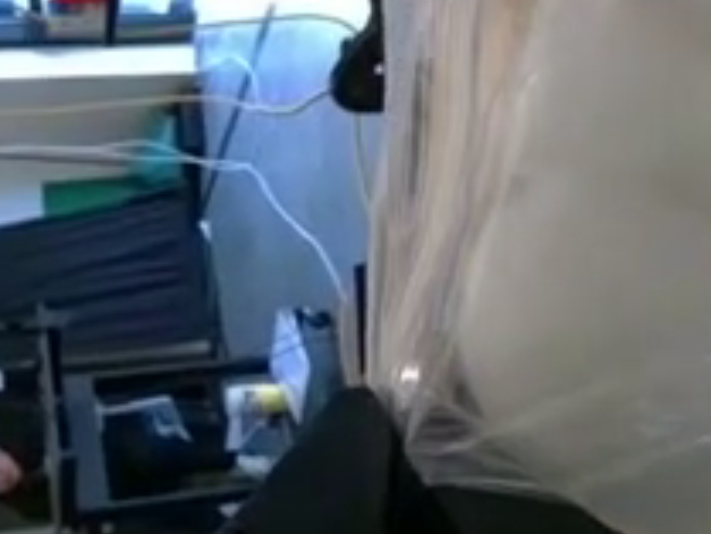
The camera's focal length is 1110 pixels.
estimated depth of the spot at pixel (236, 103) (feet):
15.2
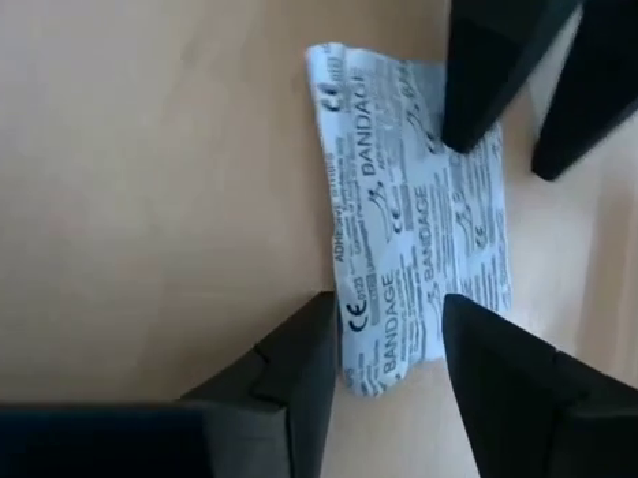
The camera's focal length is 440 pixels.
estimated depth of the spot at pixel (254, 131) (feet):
0.3
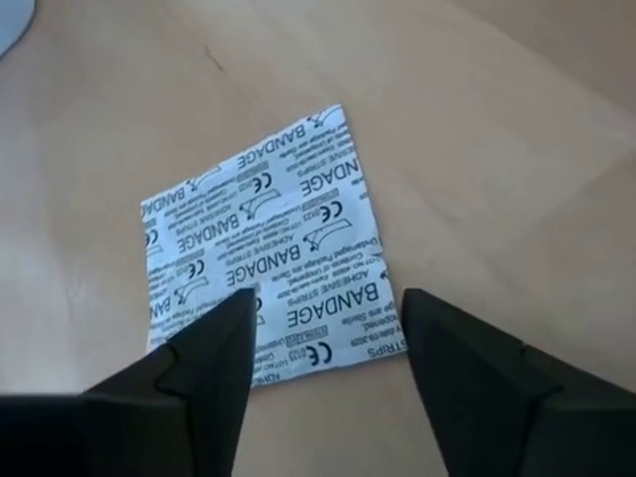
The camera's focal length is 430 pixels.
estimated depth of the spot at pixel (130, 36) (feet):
0.6
